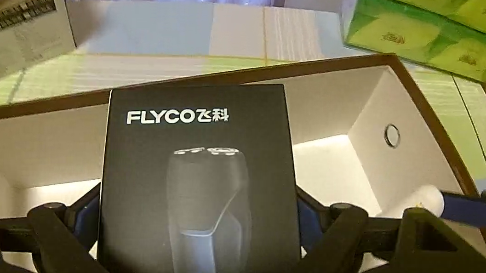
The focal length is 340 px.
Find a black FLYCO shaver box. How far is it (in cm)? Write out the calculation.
Location: (197, 196)
Endpoints: (101, 185), (294, 182)
Span in pixels = √((294 − 101)² + (185 − 182)²) = 193 px
Real span ≈ 7.4 cm
Distance = focal length × real span ÷ span in pixels = 340 × 7.4 ÷ 193 = 13.0 cm
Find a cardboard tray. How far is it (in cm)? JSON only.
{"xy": [11, 159], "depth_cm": 24.4}
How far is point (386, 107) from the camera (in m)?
0.27
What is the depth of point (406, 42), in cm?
39.6
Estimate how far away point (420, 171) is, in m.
0.23
